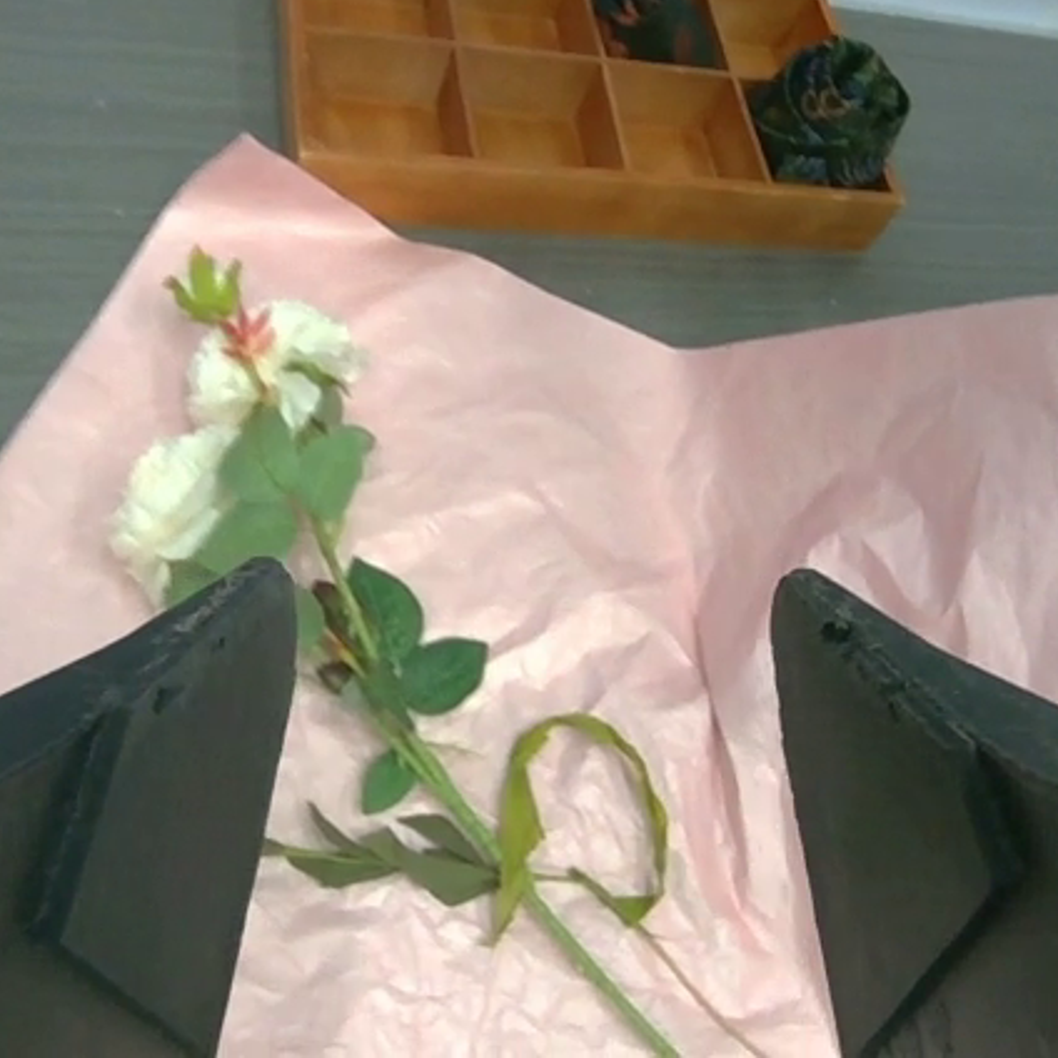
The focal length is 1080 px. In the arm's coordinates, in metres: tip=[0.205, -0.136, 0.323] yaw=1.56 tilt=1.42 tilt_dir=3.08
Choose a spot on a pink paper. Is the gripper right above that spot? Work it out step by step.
Pink paper: pixel (961, 457)
Spot straight below the gripper: (298, 920)
Offset right in the picture ~ 0.225 m
Offset up in the picture ~ 0.159 m
Picture right, in the arm's axes = (cos(yaw), sin(yaw)) = (cos(1.56), sin(1.56)) = (0.011, 1.000)
Picture up, in the arm's axes = (-sin(yaw), cos(yaw)) = (-1.000, 0.011)
Move = offset right * picture right + offset up * picture up = 0.225 * (0.011, 1.000) + 0.159 * (-1.000, 0.011) = (-0.157, 0.227) m
Target = tip + move = (0.205, -0.136) + (-0.157, 0.227) = (0.048, 0.091) m
Distance to move = sqrt((-0.157)**2 + 0.227**2) = 0.276 m
Lined up (within 0.02 m)? 0.276 >= 0.02, so no
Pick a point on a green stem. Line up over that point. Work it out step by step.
Green stem: pixel (402, 739)
Spot straight below the gripper: (298, 920)
Offset right in the picture ~ 0.032 m
Offset up in the picture ~ 0.066 m
Picture right, in the arm's axes = (cos(yaw), sin(yaw)) = (cos(1.56), sin(1.56)) = (0.011, 1.000)
Picture up, in the arm's axes = (-sin(yaw), cos(yaw)) = (-1.000, 0.011)
Move = offset right * picture right + offset up * picture up = 0.032 * (0.011, 1.000) + 0.066 * (-1.000, 0.011) = (-0.066, 0.033) m
Target = tip + move = (0.205, -0.136) + (-0.066, 0.033) = (0.139, -0.103) m
Distance to move = sqrt((-0.066)**2 + 0.033**2) = 0.074 m
Lined up before the move (within 0.02 m)? 0.074 >= 0.02, so no
